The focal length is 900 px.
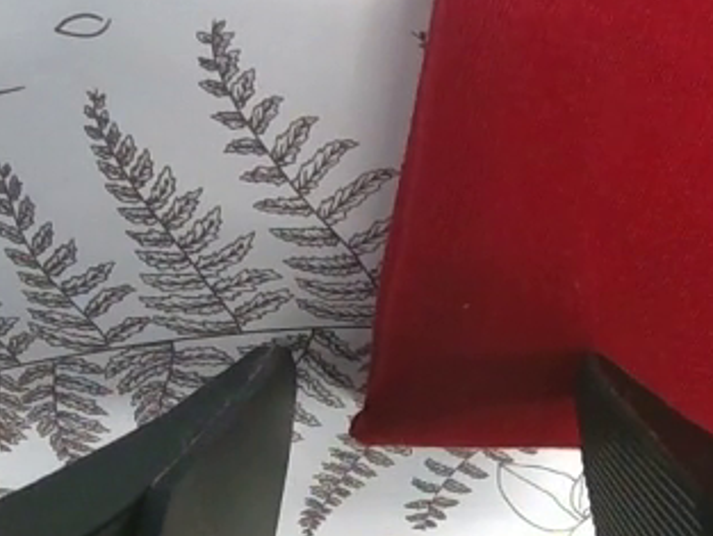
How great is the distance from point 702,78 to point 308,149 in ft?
0.187

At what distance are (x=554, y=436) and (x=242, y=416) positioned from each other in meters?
0.063

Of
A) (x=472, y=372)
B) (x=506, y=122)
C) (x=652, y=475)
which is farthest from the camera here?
(x=472, y=372)

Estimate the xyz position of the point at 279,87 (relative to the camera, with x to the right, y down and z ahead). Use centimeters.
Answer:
(-1.1, -2.5, 12.7)

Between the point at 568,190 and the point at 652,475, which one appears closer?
the point at 652,475

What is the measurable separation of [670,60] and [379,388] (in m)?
0.069

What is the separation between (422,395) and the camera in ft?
0.487

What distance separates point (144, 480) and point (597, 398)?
6.4 centimetres

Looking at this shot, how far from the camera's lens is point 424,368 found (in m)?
0.145

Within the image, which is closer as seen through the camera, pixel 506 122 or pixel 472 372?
pixel 506 122

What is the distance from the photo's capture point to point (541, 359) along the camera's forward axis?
0.474 ft

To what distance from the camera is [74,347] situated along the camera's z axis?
0.488 ft

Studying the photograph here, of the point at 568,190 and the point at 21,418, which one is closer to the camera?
the point at 568,190

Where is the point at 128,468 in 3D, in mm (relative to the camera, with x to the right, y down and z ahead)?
(-23, 21, 95)

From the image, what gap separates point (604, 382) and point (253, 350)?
5.9 cm

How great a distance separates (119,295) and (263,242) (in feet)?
0.080

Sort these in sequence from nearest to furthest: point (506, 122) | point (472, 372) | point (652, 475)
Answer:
point (652, 475) < point (506, 122) < point (472, 372)

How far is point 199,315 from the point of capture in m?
0.147

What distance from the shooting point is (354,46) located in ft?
0.410

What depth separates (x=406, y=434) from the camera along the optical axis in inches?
6.06

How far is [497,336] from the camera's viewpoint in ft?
0.466

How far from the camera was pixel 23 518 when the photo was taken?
0.081 m

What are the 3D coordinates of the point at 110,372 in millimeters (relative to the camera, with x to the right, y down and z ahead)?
(-40, 17, 152)
